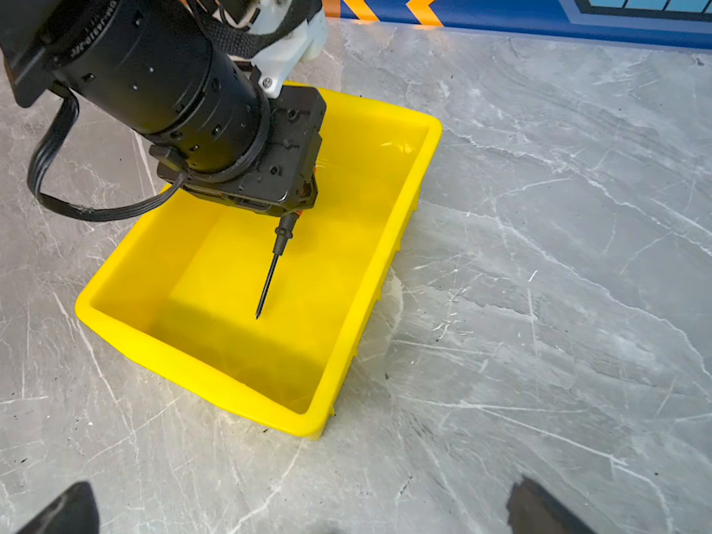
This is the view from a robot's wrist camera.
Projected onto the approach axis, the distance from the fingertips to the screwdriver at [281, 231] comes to 21.0 cm.
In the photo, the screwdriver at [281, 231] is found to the left of the gripper.
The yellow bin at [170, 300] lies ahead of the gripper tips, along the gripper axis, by 23.7 cm.
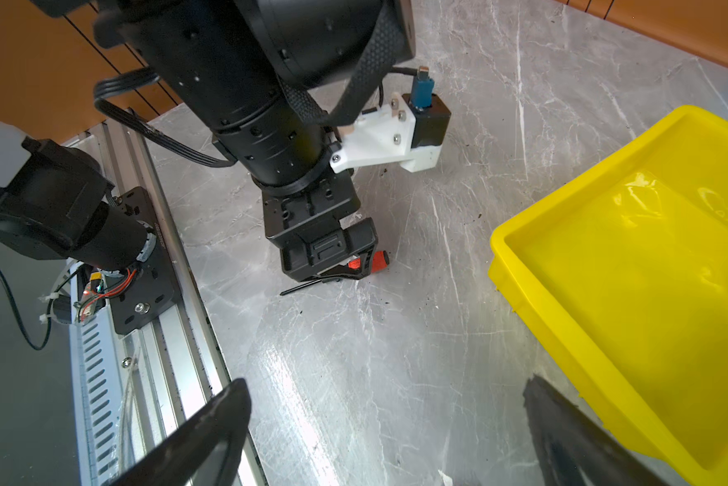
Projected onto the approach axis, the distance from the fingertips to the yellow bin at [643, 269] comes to 15.9 cm.
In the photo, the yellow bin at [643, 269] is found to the right of the gripper.
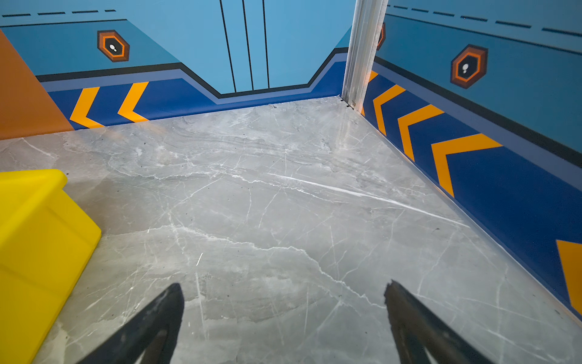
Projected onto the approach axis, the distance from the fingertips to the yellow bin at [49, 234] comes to 6.2 cm.
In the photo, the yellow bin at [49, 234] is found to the left of the gripper.
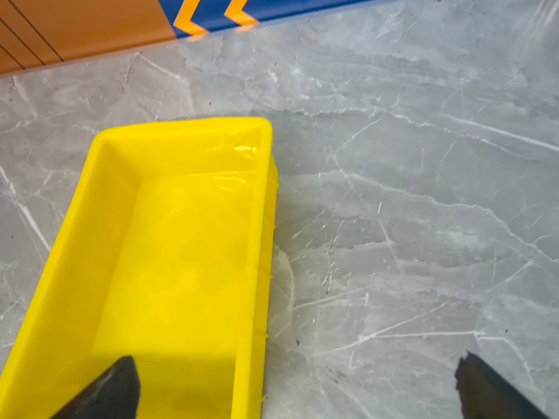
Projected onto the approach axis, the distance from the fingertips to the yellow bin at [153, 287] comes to 17.8 cm.
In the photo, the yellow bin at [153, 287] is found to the left of the gripper.
